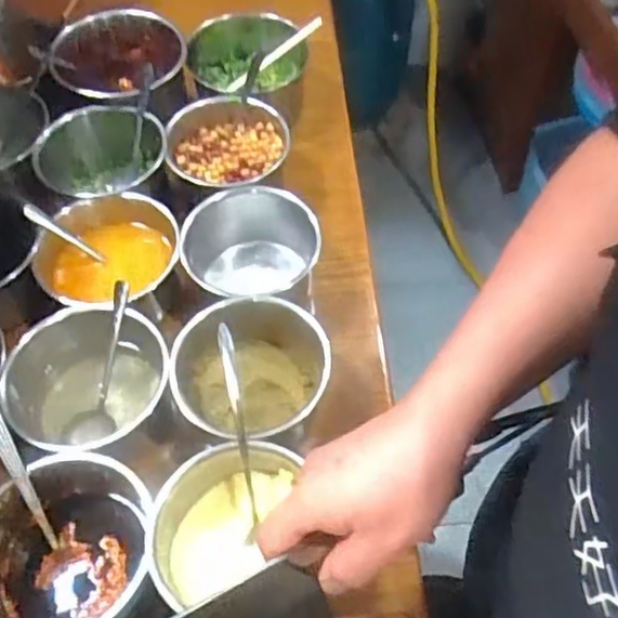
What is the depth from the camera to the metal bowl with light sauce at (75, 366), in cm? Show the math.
Opposite edges: (0, 379), (167, 379)
True size across the line of sight ≈ 14.8 cm
Size in the image = 167 - 0 = 167 px
Focal length ≈ 690 px
Depth = focal length · true size / size in the image = 690 · 14.8 / 167 = 61.1 cm
